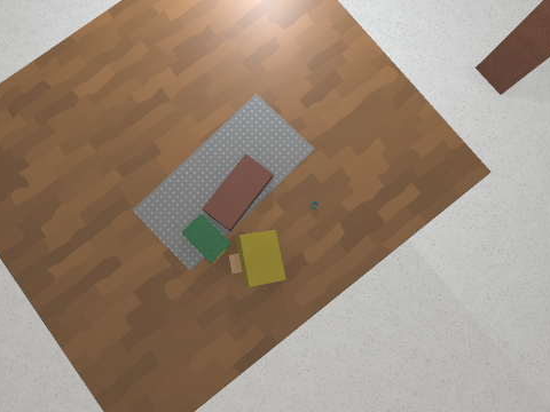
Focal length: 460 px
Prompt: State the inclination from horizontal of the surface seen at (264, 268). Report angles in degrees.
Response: about 23 degrees

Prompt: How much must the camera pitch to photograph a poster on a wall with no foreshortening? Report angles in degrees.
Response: about 80 degrees

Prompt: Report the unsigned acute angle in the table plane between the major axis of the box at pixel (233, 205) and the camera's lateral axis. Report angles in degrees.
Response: about 53 degrees

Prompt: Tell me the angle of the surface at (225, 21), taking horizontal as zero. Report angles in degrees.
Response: about 0 degrees

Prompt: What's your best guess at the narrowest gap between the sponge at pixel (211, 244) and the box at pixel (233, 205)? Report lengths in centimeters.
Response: about 0.9 cm

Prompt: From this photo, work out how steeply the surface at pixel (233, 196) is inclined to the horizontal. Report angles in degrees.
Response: about 0 degrees

